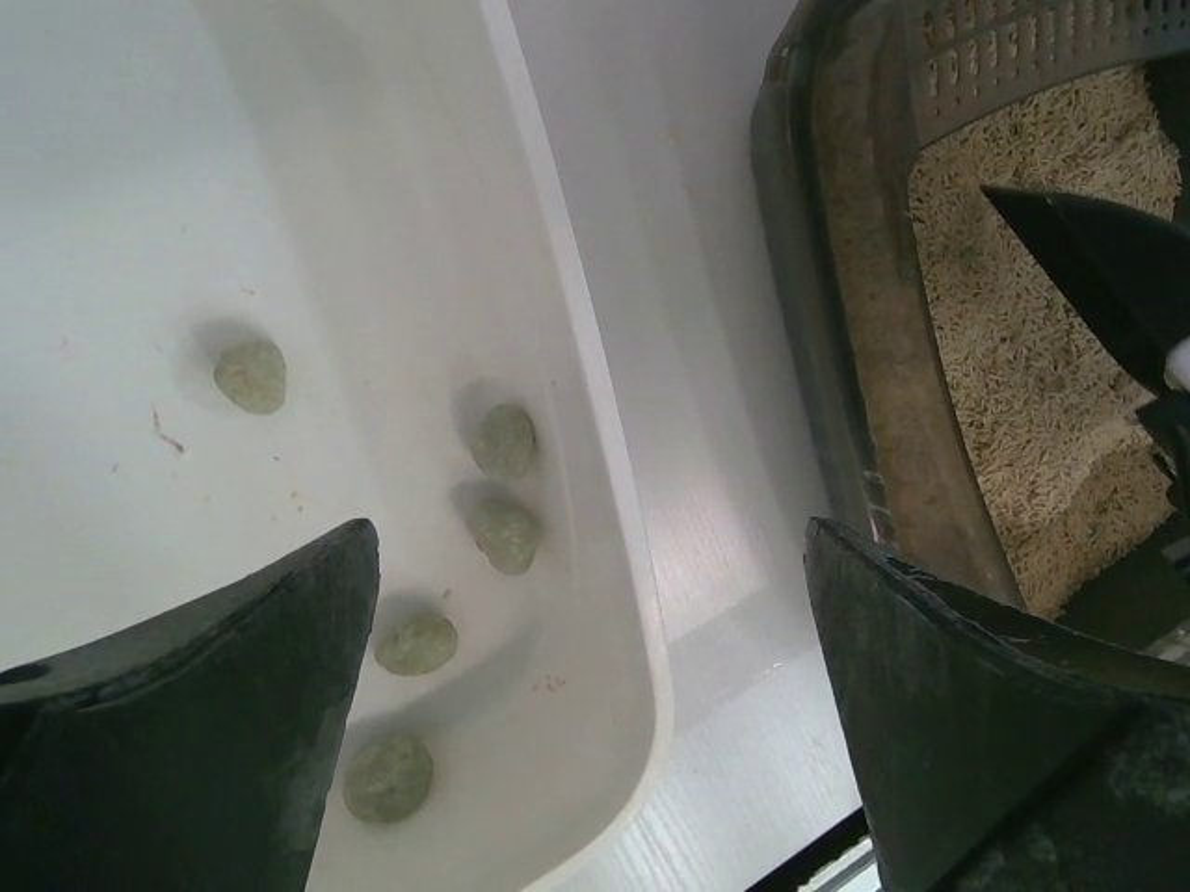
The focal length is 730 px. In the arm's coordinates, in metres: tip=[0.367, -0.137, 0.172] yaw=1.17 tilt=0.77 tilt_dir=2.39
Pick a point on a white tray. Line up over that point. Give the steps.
White tray: at (595, 484)
Where the gripper would land: (476, 438)
Offset right in the picture ≈ 0.032 m
Offset up in the picture ≈ -0.011 m
Picture right, in the arm's axes = (cos(yaw), sin(yaw)) = (cos(1.17), sin(1.17)) = (0.390, 0.921)
Picture up, in the arm's axes = (-sin(yaw), cos(yaw)) = (-0.921, 0.390)
Move = offset right * picture right + offset up * picture up = 0.032 * (0.390, 0.921) + (-0.011) * (-0.921, 0.390) = (0.023, 0.025) m
New position = tip + move = (0.367, -0.137) + (0.023, 0.025) = (0.390, -0.112) m
Length of the move = sqrt(0.023^2 + 0.025^2) = 0.034 m
Lined up to begin with (within 0.02 m)? 0.034 >= 0.02, so no
